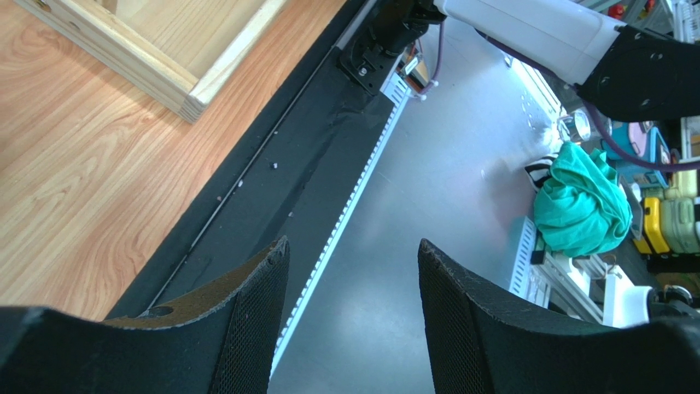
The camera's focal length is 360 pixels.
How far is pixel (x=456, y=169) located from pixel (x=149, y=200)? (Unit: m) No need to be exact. Around 0.43 metres
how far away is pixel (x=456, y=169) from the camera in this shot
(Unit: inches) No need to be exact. Around 22 inches
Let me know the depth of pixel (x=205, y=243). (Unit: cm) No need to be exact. Around 33 centimetres
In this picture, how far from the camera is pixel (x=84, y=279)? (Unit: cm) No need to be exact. Around 28 centimetres
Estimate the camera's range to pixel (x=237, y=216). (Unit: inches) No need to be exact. Around 14 inches
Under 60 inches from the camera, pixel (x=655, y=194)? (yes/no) No
